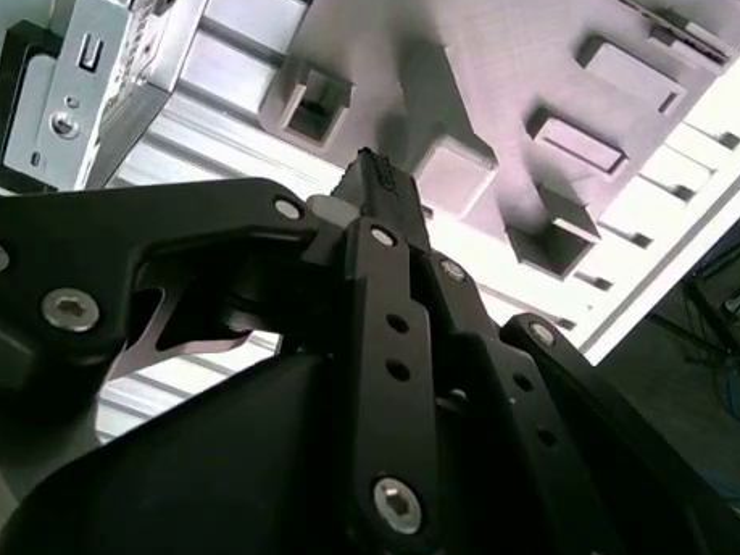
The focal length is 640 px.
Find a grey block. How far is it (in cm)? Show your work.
Pixel: (602, 58)
Opposite edges: (584, 48), (679, 102)
Apparent size = √((679 − 584)² + (102 − 48)²) = 109 px
Physical size ≈ 6.2 cm
Depth = focal length × physical size ÷ apparent size = 640 × 6.2 ÷ 109 = 36.4 cm
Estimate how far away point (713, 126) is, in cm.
37.4
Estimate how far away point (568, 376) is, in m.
0.11
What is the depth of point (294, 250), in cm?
11.4
